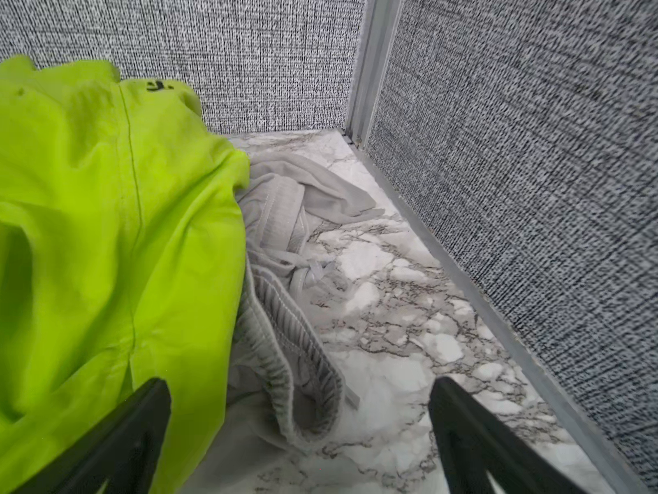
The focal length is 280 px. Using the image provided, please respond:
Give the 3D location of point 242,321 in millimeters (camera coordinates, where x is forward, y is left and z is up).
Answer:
(147, 48, -38)

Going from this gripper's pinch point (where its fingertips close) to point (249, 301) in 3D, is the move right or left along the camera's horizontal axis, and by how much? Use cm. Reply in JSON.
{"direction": "left", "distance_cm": 3.2}

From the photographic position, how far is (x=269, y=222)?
0.834ft

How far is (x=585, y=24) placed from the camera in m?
0.224

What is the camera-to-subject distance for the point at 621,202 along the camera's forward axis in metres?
0.224

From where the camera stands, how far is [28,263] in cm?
11.2

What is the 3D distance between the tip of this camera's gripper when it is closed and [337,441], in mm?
101

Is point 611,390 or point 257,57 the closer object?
point 611,390

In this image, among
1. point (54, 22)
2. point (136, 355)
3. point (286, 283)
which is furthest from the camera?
point (54, 22)

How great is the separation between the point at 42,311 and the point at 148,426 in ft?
0.251

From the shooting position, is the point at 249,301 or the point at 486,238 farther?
the point at 486,238

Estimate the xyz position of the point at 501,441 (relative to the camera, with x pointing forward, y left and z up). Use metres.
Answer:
(0.073, -0.041, -0.044)

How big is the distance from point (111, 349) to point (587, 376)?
0.355 metres

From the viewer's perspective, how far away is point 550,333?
0.285 metres

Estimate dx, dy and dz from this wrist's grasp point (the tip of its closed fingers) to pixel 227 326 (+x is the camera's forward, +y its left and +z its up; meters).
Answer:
(0.030, 0.037, 0.013)

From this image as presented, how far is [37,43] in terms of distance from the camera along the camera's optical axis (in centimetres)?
29.0

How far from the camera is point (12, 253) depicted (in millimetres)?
108

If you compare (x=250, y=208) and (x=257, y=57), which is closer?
(x=250, y=208)

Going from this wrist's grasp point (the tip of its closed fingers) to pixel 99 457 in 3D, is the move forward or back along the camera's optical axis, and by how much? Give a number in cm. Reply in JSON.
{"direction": "back", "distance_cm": 3.6}

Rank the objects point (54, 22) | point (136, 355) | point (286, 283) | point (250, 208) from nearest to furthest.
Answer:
point (136, 355) < point (286, 283) < point (250, 208) < point (54, 22)

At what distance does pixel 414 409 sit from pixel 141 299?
0.181m

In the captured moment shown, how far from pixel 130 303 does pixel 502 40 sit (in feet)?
1.210

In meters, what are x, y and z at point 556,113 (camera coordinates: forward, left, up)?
(0.249, -0.189, 0.105)

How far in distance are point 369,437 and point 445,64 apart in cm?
36.8

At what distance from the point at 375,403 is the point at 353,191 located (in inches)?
7.69

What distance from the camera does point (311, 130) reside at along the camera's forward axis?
1.471ft

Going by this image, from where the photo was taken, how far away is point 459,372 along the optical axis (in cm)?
21.9
